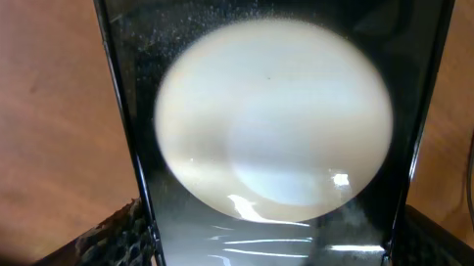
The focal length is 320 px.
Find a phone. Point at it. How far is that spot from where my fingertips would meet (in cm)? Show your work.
Where the fingertips would meet: pixel (275, 220), depth ≈ 9.5 cm
Phone: pixel (274, 28), depth ≈ 6.9 cm
Ahead = object depth - fingertip depth = 6.9 - 9.5 = -2.6 cm
Right of the fingertips ≈ 0.0 cm
Down from the fingertips ≈ -5.1 cm
Straight-line distance = √(ahead² + right² + down²) = √((-2.6)² + 0.0² + (-5.1)²) = 5.7 cm
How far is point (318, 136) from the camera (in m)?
0.08
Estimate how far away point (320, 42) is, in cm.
7.0
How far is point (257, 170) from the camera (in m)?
0.08
